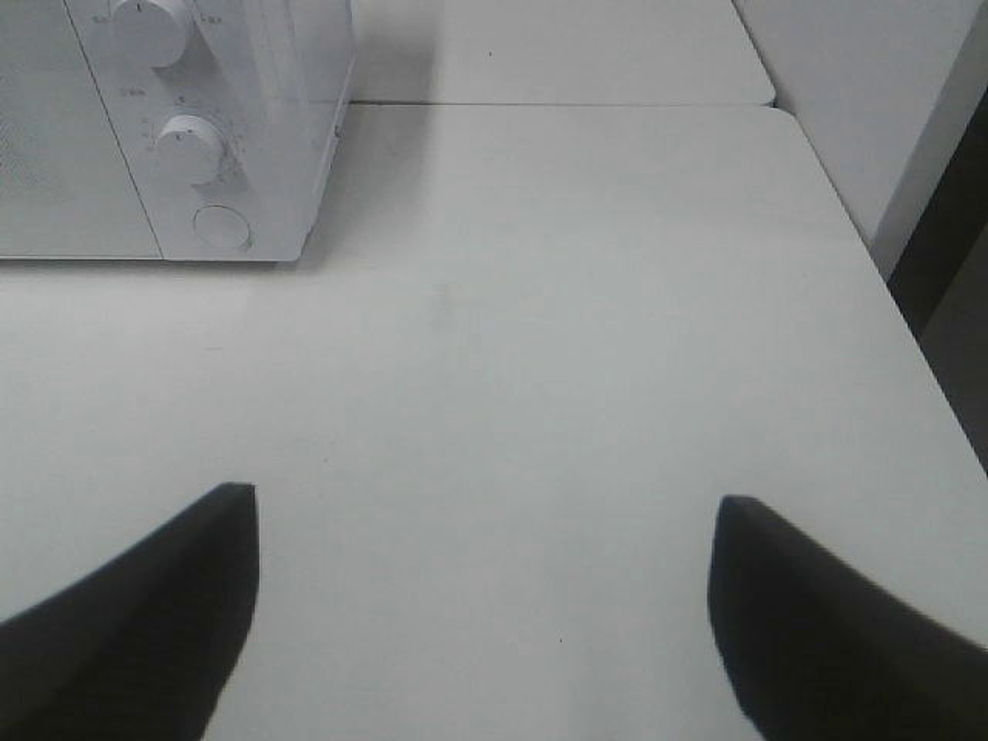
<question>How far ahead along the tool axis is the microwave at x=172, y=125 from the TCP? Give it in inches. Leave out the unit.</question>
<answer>14.1</answer>
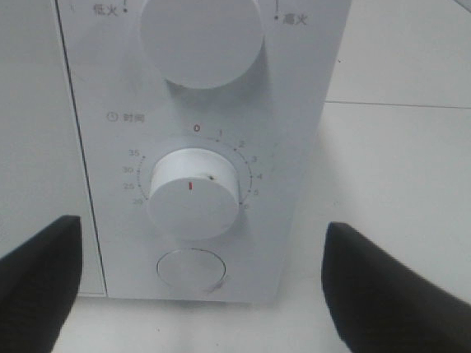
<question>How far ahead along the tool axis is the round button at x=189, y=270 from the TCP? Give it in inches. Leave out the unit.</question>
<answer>2.9</answer>
